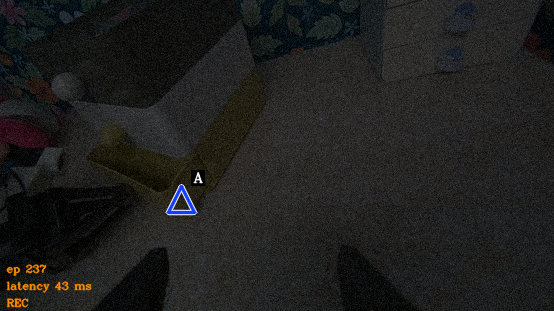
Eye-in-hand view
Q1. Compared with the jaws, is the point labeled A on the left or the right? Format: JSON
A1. {"answer": "left"}

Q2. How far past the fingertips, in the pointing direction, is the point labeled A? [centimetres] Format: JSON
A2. {"answer_cm": 14.9}

